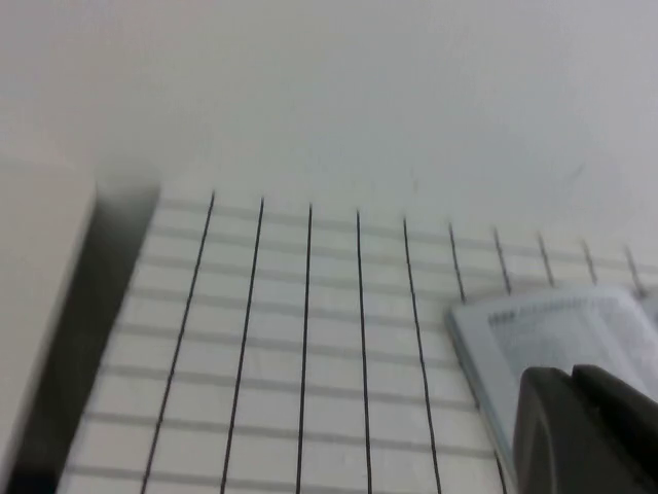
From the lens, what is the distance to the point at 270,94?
55.7cm

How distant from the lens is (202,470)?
1.392ft

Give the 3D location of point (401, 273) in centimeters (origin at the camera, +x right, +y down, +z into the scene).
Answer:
(7.6, 1.8, 61.6)

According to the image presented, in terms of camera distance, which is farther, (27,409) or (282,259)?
(282,259)

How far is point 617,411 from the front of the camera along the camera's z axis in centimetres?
9.2

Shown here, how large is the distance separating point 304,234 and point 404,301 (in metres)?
0.124

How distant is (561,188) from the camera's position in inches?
24.05

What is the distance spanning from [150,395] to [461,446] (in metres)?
0.237

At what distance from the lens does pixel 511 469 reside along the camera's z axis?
18.56 inches

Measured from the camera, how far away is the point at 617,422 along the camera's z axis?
90mm

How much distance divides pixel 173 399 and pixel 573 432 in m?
0.412

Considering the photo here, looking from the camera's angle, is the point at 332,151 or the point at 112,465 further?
the point at 332,151

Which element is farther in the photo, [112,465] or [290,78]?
[290,78]

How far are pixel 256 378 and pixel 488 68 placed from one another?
1.064 ft

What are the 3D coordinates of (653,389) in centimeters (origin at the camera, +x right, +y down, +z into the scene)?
(29.3, 12.0, 56.0)

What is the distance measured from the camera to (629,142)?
0.573m

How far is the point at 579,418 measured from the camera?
0.089m
